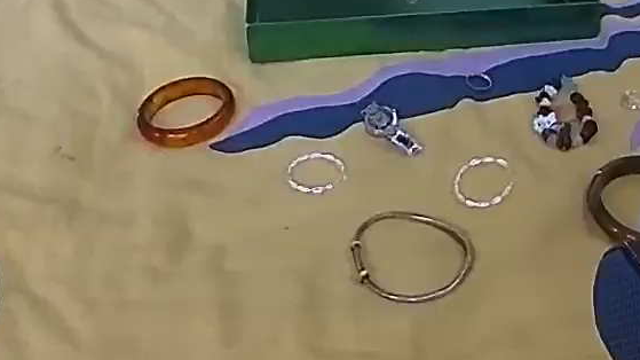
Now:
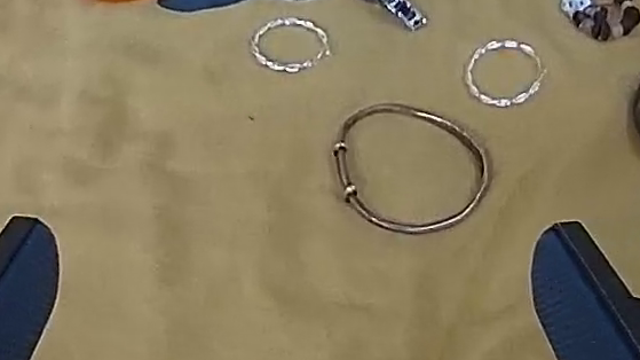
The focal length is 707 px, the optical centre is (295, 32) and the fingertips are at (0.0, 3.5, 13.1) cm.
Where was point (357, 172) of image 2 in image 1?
[368, 261]
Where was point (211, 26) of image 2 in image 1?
[253, 163]
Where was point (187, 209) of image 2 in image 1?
[239, 295]
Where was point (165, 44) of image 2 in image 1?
[217, 178]
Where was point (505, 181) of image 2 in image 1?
[484, 261]
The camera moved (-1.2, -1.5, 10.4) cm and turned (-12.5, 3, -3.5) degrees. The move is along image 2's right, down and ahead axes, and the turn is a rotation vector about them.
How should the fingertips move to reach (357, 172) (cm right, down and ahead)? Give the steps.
Same point in image 1: (368, 261)
Lens distortion: too large to triangulate
Estimated depth ~ 29.8 cm
Right of the camera = (x - centre x) * depth / focal length = (357 - 295) * 29.8 / 707 = 2.6 cm
Down from the camera = (y - centre y) * depth / focal length = (172 - 32) * 29.8 / 707 = 5.9 cm
From the fingertips = (right, down, depth) - fingertips = (2.6, 5.9, 29.8) - (0.0, 3.5, 13.1) = (2.6, 2.4, 16.7) cm
Is that point where the fingertips would close? no
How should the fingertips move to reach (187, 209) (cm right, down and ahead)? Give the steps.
Same point in image 1: (239, 295)
Lens distortion: too large to triangulate
Estimated depth ~ 28.3 cm
Right of the camera ~ -4.5 cm
Down from the camera ~ 7.3 cm
From the fingertips = (right, down, depth) - fingertips = (-4.5, 7.3, 28.3) - (0.0, 3.5, 13.1) = (-4.5, 3.8, 15.2) cm
Is that point where the fingertips would close? no
